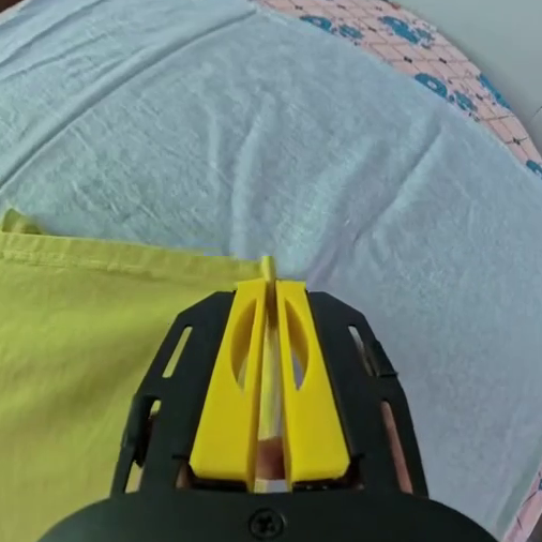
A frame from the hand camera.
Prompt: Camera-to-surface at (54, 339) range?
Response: 19.2 centimeters

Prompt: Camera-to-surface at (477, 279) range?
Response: 25.1 centimeters

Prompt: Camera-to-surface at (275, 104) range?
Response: 29.9 centimeters

